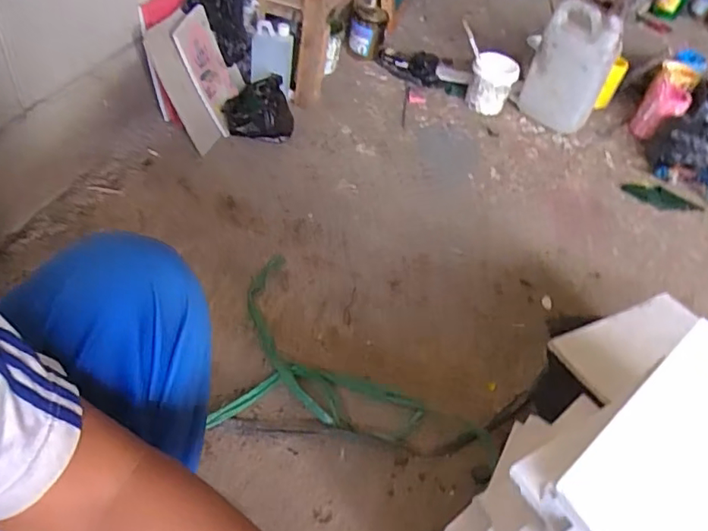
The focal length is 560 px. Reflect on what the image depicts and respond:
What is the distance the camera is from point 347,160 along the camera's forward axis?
52.28 inches

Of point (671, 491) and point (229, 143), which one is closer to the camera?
point (671, 491)

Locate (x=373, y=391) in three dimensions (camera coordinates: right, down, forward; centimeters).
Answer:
(3.2, 20.9, 92.6)

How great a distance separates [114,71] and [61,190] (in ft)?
0.887

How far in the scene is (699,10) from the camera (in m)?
2.127

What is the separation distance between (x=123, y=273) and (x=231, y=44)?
978mm

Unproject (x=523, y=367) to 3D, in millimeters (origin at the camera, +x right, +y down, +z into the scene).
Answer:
(302, 183, 1013)

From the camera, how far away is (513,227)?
4.110 ft

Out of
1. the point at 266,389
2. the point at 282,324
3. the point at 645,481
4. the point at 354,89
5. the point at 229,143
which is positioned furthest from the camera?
the point at 354,89

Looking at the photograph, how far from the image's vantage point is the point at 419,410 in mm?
909

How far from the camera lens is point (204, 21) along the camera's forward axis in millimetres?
1207

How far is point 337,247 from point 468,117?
62.9 centimetres

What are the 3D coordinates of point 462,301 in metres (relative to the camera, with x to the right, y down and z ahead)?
(0.212, 0.071, 1.101)

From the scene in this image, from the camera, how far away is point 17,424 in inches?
11.60

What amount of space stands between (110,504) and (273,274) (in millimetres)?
723

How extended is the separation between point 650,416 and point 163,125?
109.4cm

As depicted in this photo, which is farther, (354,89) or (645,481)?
(354,89)

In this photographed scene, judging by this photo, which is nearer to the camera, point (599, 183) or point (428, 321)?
point (428, 321)

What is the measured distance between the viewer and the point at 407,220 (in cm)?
123.5

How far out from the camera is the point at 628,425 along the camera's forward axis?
1.747ft

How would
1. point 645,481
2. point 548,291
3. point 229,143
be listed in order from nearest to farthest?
1. point 645,481
2. point 548,291
3. point 229,143

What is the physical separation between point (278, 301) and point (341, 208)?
296mm

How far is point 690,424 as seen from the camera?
55.1 centimetres
